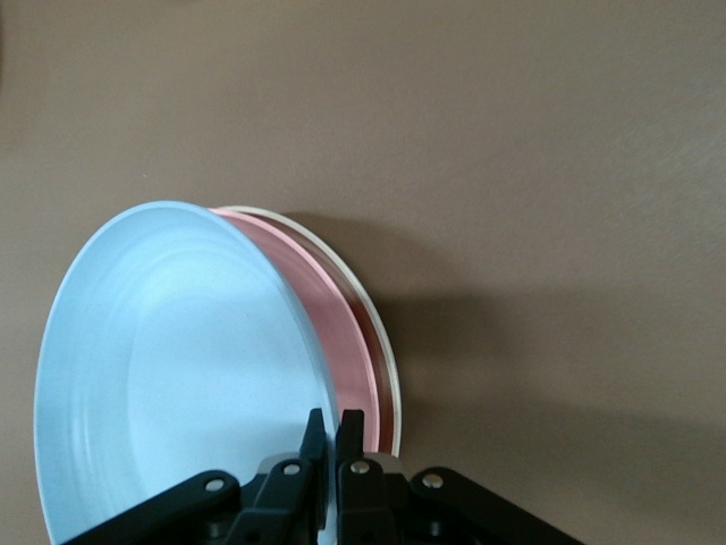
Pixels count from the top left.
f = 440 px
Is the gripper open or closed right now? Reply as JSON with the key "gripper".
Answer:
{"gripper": "closed"}
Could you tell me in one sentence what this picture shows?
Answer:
A black gripper is in front of a light blue plate, with a pink plate and a cream-rimmed plate behind it, against a plain brownish surface.
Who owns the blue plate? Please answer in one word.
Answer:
Unknown
Camera-to-pastel blue plate at (171, 363) range? I need it in centimetres.
Answer:
Looks like 20.4 cm.
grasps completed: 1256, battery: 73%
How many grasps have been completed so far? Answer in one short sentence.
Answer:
1256 grasps have been completed.
